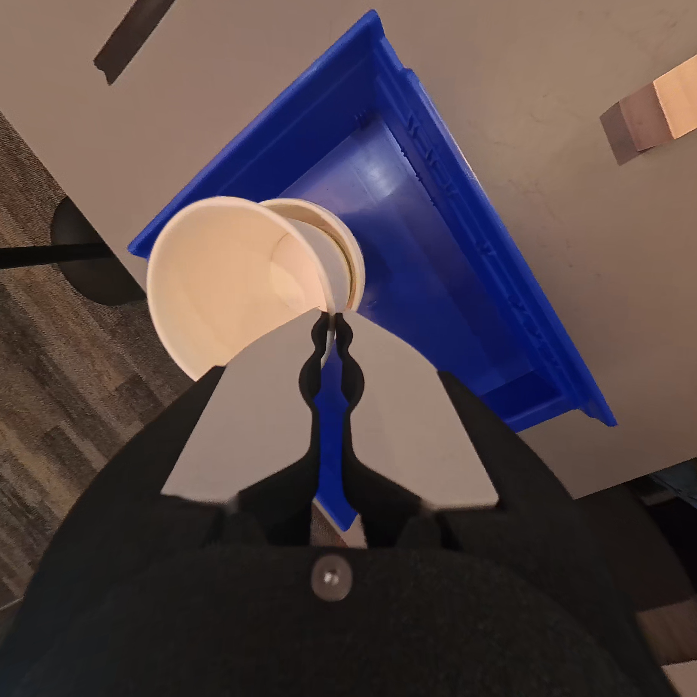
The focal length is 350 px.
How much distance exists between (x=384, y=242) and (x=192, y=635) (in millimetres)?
298

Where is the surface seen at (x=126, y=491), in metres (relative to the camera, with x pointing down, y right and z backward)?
(0.026, -0.041, -0.063)

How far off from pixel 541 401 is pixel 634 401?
0.341ft

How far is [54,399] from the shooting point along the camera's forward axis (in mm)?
1446

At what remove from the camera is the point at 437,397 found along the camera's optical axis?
87mm

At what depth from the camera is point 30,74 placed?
305 mm

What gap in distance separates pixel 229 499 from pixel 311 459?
17mm

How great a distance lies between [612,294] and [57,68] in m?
0.53

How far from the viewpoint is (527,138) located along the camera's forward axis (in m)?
0.27

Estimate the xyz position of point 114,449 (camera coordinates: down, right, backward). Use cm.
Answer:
(44.3, -103.2, -148.7)

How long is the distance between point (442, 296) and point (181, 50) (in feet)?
1.01

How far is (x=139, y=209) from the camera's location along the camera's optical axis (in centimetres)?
33.3

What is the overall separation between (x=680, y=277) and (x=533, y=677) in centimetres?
35.3

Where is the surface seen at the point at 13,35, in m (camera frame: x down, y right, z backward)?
(-0.286, -0.306, -0.296)

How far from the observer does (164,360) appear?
50.70 inches

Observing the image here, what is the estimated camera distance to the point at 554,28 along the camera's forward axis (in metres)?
0.24

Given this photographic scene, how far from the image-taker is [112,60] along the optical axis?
292 millimetres

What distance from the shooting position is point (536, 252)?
0.962ft

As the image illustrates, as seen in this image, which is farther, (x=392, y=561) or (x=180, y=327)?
(x=180, y=327)

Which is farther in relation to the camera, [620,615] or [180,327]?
[180,327]
